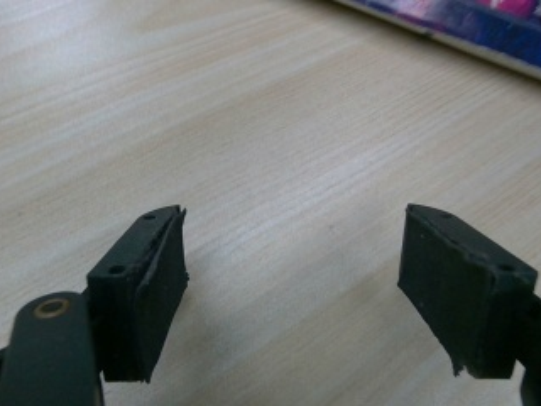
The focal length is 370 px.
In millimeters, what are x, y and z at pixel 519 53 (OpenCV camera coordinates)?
(105, -63, 155)

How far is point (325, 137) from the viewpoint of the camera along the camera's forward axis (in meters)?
0.139

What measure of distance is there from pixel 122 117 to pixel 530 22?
0.172m

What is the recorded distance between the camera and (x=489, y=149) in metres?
0.143

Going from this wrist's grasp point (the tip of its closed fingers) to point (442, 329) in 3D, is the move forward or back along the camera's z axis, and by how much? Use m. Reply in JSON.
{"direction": "back", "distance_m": 0.036}

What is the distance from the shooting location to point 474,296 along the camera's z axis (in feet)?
0.224

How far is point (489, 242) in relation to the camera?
7.3cm

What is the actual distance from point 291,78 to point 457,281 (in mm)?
105

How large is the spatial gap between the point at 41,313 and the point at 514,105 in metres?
0.178

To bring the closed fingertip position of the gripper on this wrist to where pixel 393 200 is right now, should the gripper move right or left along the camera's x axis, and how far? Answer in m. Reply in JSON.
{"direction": "right", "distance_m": 0.035}

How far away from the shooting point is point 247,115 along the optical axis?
14.1 centimetres

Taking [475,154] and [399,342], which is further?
[475,154]

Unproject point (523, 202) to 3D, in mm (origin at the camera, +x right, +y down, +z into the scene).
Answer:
(92, 0, 134)

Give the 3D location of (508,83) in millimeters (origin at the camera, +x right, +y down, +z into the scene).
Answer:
(102, -51, 158)

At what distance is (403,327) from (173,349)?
69 millimetres

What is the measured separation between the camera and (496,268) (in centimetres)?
6.5

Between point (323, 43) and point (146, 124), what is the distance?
0.084 m

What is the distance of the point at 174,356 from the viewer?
10.4cm

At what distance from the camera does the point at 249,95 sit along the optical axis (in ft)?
0.474

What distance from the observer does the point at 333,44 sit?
16.0 cm

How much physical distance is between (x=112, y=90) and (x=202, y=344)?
3.94 inches

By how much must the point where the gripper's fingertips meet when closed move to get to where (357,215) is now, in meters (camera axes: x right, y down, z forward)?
(0.022, -0.003, 0.013)

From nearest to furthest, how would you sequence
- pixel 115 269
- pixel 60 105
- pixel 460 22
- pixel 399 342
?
pixel 115 269, pixel 399 342, pixel 60 105, pixel 460 22

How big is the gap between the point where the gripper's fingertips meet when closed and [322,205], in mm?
18

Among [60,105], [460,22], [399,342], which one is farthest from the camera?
[460,22]

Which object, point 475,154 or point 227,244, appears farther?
point 475,154
